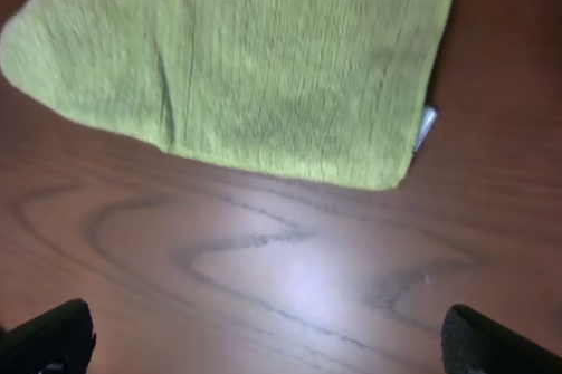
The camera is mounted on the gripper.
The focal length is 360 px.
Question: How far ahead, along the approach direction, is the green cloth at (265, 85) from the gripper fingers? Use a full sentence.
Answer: The fingertips would draw level with the green cloth at (265, 85) after a forward move of 14.3 cm.

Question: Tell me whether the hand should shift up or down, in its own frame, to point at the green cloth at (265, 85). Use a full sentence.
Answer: To aim directly at the green cloth at (265, 85), the end effector must shift, in its own frame, up.

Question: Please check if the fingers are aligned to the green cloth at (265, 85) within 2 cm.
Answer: No.

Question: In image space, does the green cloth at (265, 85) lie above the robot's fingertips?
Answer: Yes.

